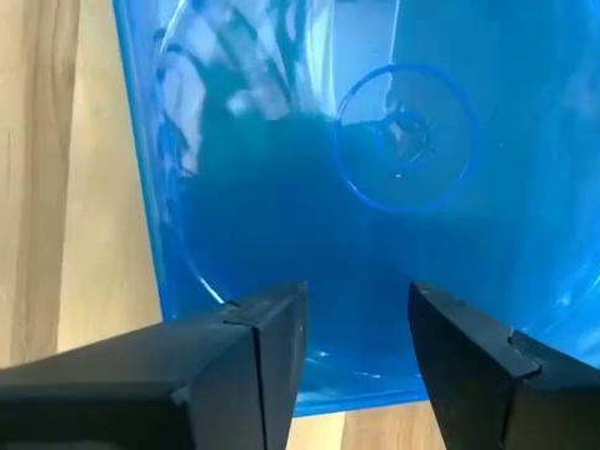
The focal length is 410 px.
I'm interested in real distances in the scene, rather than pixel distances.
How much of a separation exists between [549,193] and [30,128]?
14.3 cm

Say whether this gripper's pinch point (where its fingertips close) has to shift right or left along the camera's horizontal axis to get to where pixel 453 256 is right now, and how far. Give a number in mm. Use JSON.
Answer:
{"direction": "right", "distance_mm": 27}

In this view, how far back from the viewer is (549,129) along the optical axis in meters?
0.11

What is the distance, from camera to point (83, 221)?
112mm

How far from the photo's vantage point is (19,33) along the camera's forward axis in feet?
0.35

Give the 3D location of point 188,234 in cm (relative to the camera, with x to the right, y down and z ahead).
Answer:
(-3.0, 0.3, 10.9)

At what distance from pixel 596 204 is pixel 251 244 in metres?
0.10

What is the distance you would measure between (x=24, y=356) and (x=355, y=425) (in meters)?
0.10

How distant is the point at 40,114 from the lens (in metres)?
0.11

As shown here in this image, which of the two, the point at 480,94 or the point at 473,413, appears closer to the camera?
the point at 473,413

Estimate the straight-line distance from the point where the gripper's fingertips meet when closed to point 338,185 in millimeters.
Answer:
30

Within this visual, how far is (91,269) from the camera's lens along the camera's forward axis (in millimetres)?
113

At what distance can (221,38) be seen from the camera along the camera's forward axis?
10.4 cm

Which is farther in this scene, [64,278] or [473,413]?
[64,278]

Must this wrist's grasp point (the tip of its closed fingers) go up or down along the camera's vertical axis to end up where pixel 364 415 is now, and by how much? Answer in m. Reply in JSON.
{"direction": "down", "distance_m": 0.039}

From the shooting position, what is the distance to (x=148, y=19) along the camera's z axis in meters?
0.10

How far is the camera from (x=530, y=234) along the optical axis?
113mm

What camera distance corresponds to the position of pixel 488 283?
11.4cm

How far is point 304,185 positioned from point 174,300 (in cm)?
4.7

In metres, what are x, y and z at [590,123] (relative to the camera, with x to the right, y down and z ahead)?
(0.083, -0.029, 0.109)

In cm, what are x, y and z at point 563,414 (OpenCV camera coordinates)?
(3.1, 2.3, 4.5)

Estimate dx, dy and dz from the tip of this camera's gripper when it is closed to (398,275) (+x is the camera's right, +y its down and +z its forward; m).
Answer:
(0.011, -0.004, 0.005)
